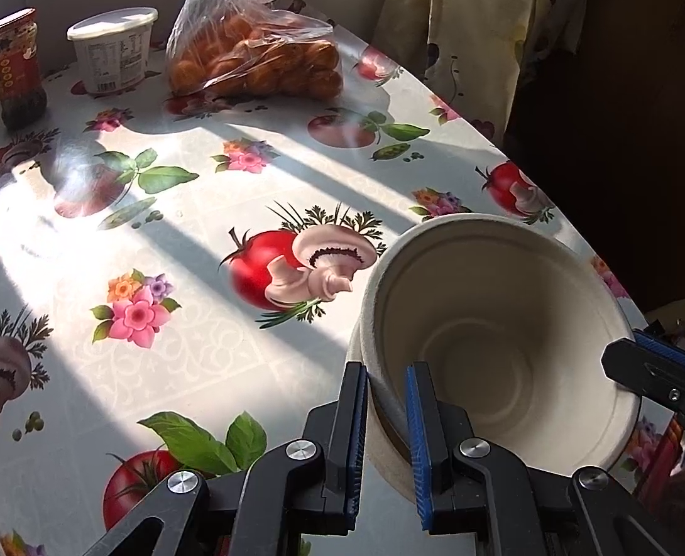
Is it more than 200 millimetres from the camera to the spot at pixel 506,186? Reply YES or NO.
YES.

What is the distance between the camera and the spot at pixel 91,60 in mm?
Approximately 324 millimetres.

Let me know how far beyond the spot at pixel 518,5 the spot at pixel 618,68 sits along the viewing direction. [mm]
Approximately 225 millimetres.

I'd like to know the distance between the spot at pixel 261,494 and the spot at pixel 91,60. [mm]
Approximately 479 millimetres.

